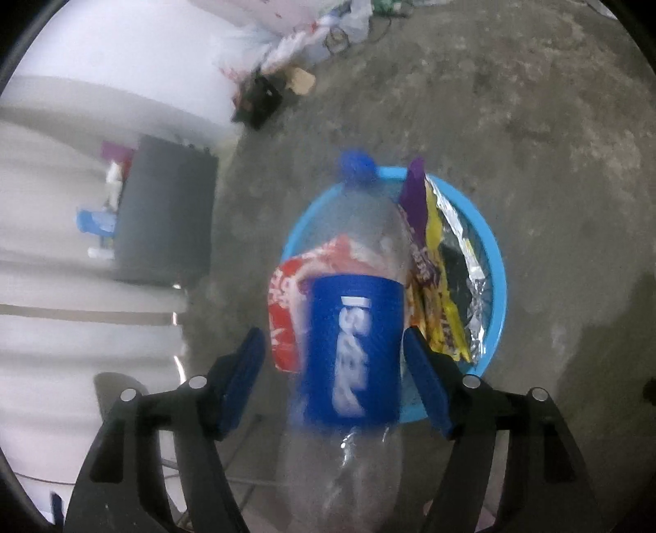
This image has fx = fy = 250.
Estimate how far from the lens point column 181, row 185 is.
The camera is 32.4 inches from point column 181, row 185.
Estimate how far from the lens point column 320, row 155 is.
The camera is 23.1 inches from point column 320, row 155.
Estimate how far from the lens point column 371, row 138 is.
The camera is 19.5 inches from point column 371, row 138.
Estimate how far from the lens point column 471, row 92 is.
The camera is 14.0 inches from point column 471, row 92.
